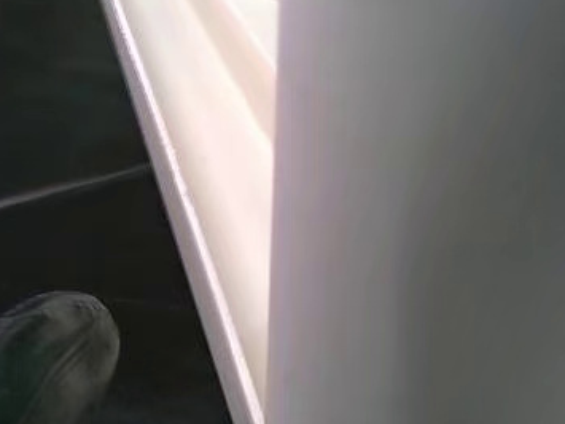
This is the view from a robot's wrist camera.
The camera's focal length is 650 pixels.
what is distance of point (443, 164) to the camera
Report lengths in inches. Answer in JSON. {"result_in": 1.8}
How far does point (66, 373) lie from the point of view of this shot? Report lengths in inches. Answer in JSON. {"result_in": 3.0}
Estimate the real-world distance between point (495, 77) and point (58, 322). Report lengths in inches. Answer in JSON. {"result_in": 2.5}
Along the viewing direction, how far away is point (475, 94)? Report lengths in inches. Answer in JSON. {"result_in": 1.7}
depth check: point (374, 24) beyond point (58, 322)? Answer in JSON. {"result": false}
